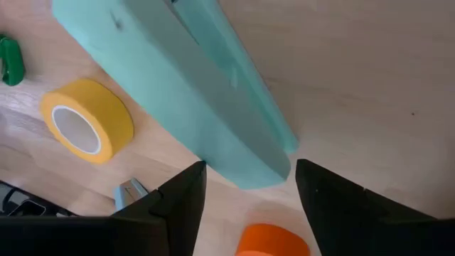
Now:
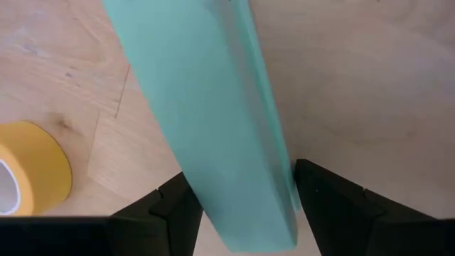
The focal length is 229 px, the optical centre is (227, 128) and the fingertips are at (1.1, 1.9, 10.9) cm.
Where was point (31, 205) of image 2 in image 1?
[109, 146]
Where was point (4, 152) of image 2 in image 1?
[78, 107]
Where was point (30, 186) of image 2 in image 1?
[106, 134]
